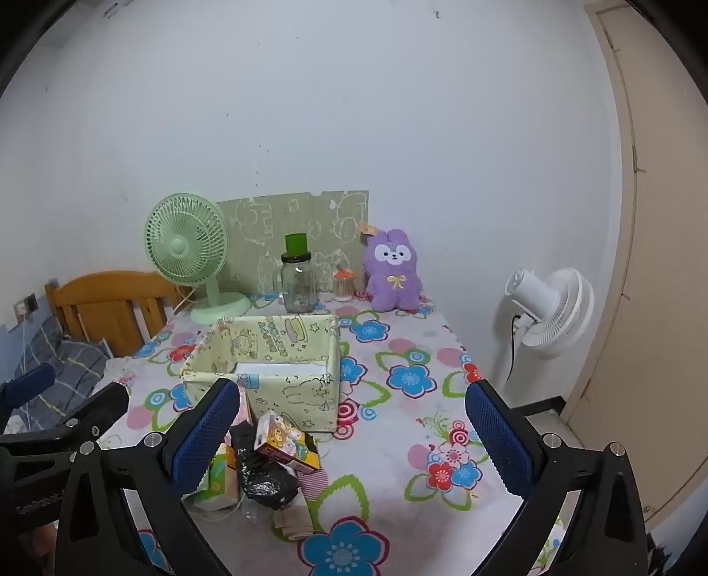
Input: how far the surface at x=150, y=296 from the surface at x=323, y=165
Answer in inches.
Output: 27.3
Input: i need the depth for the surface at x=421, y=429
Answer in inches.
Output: 12.8
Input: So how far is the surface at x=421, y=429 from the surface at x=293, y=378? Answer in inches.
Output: 7.2
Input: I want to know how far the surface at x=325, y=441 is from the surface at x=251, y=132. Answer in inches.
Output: 29.3
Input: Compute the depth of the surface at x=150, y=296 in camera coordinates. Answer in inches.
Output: 28.9
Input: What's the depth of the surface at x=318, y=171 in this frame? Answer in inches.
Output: 26.1
